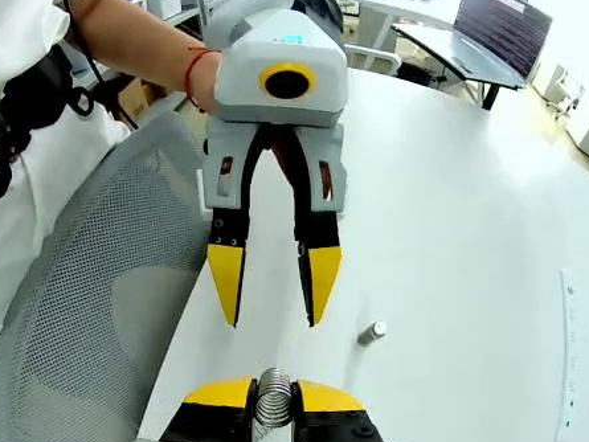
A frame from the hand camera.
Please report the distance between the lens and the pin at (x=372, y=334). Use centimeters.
23.2 centimeters
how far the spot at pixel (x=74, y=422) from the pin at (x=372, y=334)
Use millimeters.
314 millimeters
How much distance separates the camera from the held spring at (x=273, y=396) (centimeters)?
9.3 centimeters
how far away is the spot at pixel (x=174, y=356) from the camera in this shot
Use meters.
0.259 meters
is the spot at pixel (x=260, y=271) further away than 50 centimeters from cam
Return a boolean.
false
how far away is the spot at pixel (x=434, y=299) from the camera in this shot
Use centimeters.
30.4 centimeters
